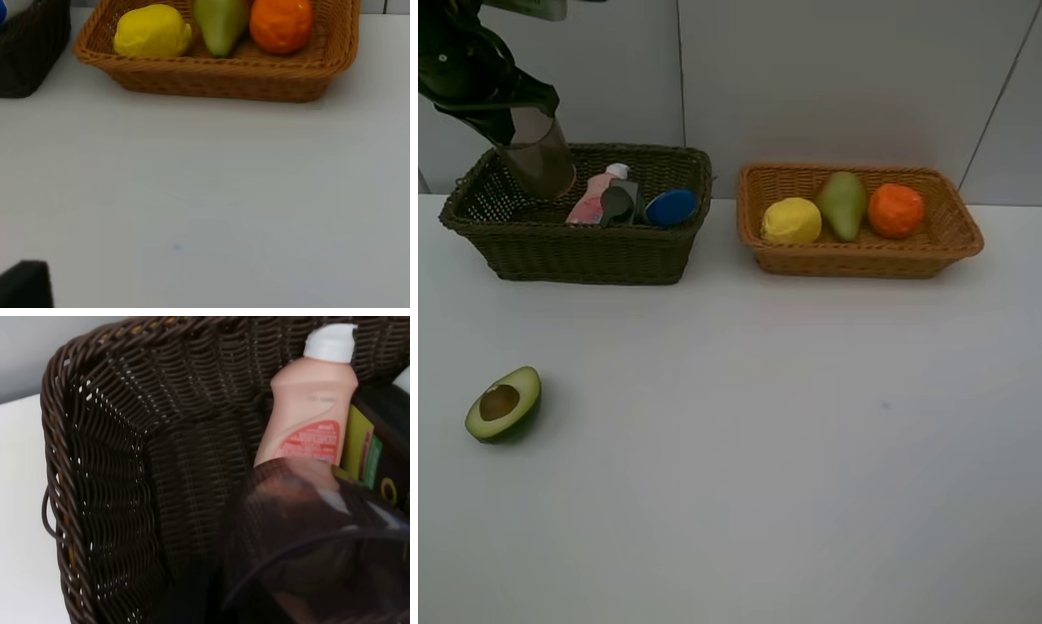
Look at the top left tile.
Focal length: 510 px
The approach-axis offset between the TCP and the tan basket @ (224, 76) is 42.2 centimetres.
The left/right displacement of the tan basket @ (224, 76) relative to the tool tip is 1.8 centimetres to the left.
